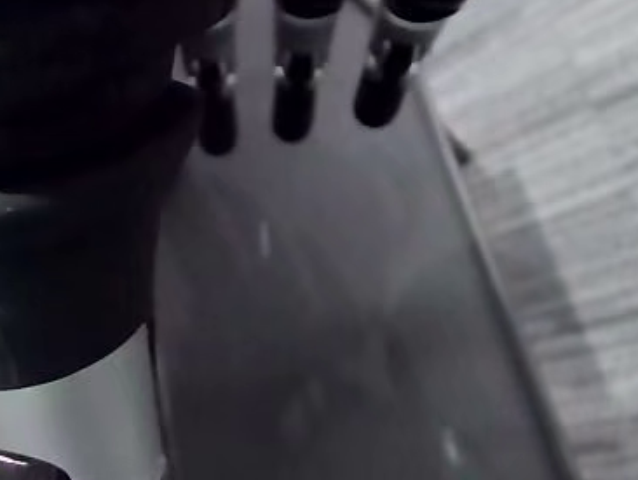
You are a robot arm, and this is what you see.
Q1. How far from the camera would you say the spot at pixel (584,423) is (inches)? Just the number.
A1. 22.4

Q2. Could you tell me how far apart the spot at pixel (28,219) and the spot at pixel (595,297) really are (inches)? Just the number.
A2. 23.3

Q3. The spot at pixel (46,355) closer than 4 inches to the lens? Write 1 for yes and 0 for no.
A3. 1

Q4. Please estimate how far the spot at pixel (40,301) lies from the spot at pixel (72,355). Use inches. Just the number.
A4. 0.5

